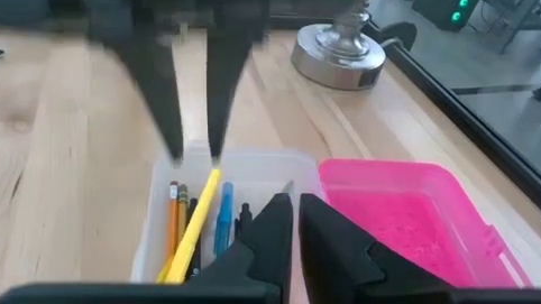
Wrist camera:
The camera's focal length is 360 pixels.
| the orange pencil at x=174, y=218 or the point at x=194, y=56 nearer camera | the orange pencil at x=174, y=218 |
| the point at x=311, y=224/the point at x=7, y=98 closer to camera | the point at x=311, y=224 |
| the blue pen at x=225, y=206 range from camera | 301 millimetres |
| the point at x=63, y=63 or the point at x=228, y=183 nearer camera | the point at x=228, y=183 |
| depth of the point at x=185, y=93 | 420 millimetres |
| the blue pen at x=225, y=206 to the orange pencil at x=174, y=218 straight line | 42 millimetres |
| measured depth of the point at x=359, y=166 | 343 millimetres |
